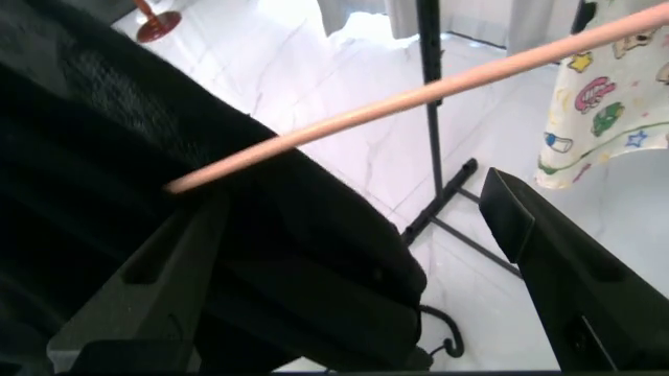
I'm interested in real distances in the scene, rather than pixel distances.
Prompt: dist the spot at [531, 88] to the spot at [455, 201]?
Response: 58.3 cm.

Prompt: dist the spot at [579, 214] to the spot at [480, 262]?
Response: 33.3 cm.

Prompt: dist the spot at [534, 25] to the spot at [476, 271]?
Response: 99.2 cm.

Prompt: The spot at [531, 88] or the spot at [579, 214], farther from camera?
Response: The spot at [531, 88].

Prompt: Which is farther away in this picture, the spot at [499, 16] or the spot at [476, 271]?
Response: The spot at [499, 16].

Prompt: Say the depth of the spot at [455, 201].
Response: 116.2 cm.

Prompt: What's the depth of the spot at [534, 25] in this frame?
Response: 129.9 cm.

